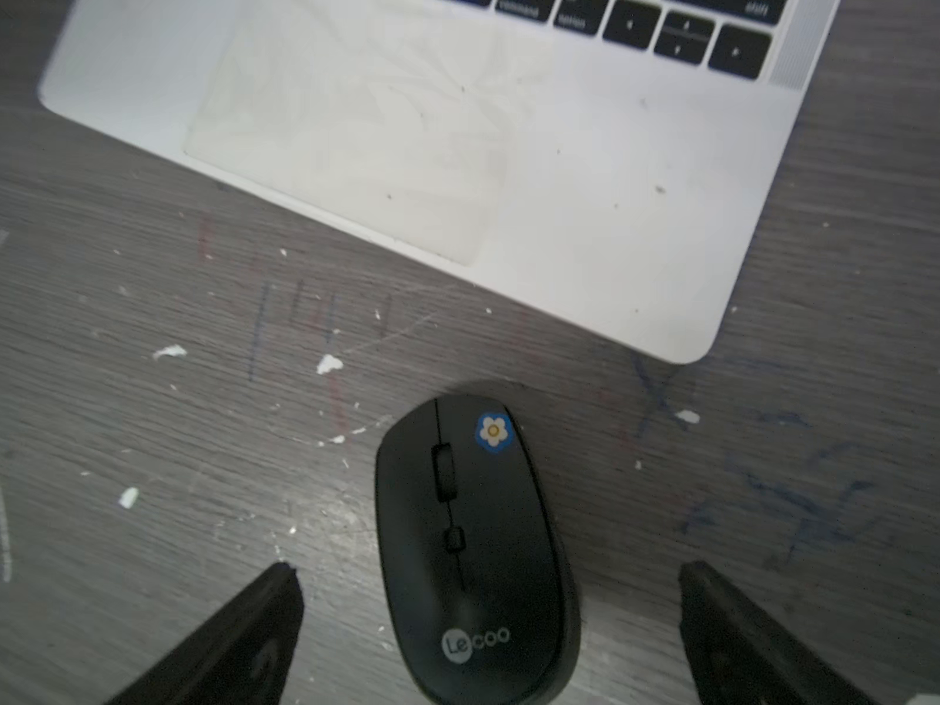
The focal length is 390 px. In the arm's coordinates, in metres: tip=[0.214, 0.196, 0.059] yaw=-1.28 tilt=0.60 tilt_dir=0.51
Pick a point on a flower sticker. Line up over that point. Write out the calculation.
Flower sticker: pixel (495, 427)
Spot straight below the gripper: (511, 544)
Offset right in the image ~ -0.006 m
Offset up in the image ~ 0.033 m
Image right, in the arm's axes = (cos(yaw), sin(yaw)) = (cos(-1.28), sin(-1.28)) = (0.287, -0.958)
Image up, in the arm's axes = (-sin(yaw), cos(yaw)) = (0.958, 0.287)
Move = offset right * image right + offset up * image up = -0.006 * (0.287, -0.958) + 0.033 * (0.958, 0.287) = (0.030, 0.015) m
Goal = tip + move = (0.214, 0.196) + (0.030, 0.015) = (0.244, 0.211) m
Length of the move = sqrt(0.030**2 + 0.015**2) = 0.034 m
Already lined up (within 0.02 m)? 0.034 >= 0.02, so no
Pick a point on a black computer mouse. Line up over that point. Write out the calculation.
Black computer mouse: pixel (483, 603)
Spot straight below the gripper: (511, 544)
Offset right in the image ~ -0.009 m
Offset up in the image ~ -0.015 m
Image right, in the arm's axes = (cos(yaw), sin(yaw)) = (cos(-1.28), sin(-1.28)) = (0.287, -0.958)
Image up, in the arm's axes = (-sin(yaw), cos(yaw)) = (0.958, 0.287)
Move = offset right * image right + offset up * image up = -0.009 * (0.287, -0.958) + (-0.015) * (0.958, 0.287) = (-0.017, 0.004) m
Goal = tip + move = (0.214, 0.196) + (-0.017, 0.004) = (0.197, 0.200) m
Length of the move = sqrt((-0.017)**2 + 0.004**2) = 0.017 m
Already lined up (within 0.02 m)? 0.017 < 0.02, so yes
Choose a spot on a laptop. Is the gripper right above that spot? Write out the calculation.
Laptop: pixel (550, 145)
Spot straight below the gripper: (511, 544)
Offset right in the image ~ 0.012 m
Offset up in the image ~ 0.129 m
Image right, in the arm's axes = (cos(yaw), sin(yaw)) = (cos(-1.28), sin(-1.28)) = (0.287, -0.958)
Image up, in the arm's axes = (-sin(yaw), cos(yaw)) = (0.958, 0.287)
Move = offset right * image right + offset up * image up = 0.012 * (0.287, -0.958) + 0.129 * (0.958, 0.287) = (0.127, 0.026) m
Goal = tip + move = (0.214, 0.196) + (0.127, 0.026) = (0.341, 0.222) m
Length of the move = sqrt(0.127**2 + 0.026**2) = 0.130 m
Lined up (within 0.02 m)? 0.130 >= 0.02, so no
